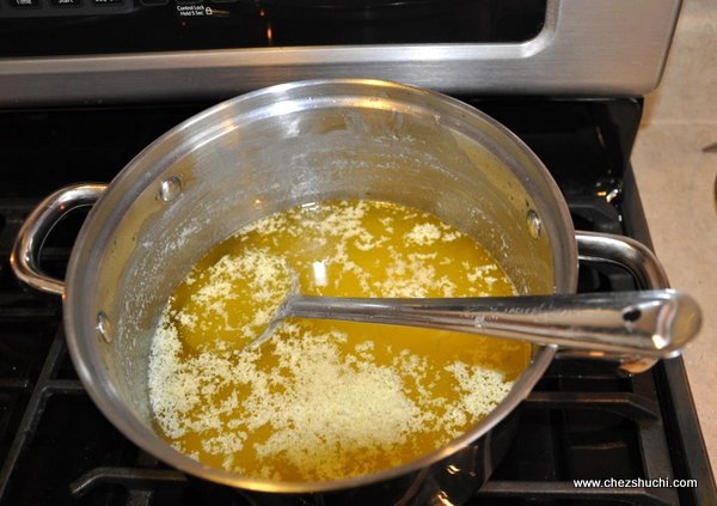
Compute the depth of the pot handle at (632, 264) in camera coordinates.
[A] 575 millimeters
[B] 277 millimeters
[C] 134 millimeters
A
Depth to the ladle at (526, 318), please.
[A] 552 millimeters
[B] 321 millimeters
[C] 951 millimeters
A
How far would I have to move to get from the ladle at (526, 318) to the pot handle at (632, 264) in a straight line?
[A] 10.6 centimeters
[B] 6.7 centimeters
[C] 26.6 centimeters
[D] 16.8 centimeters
B
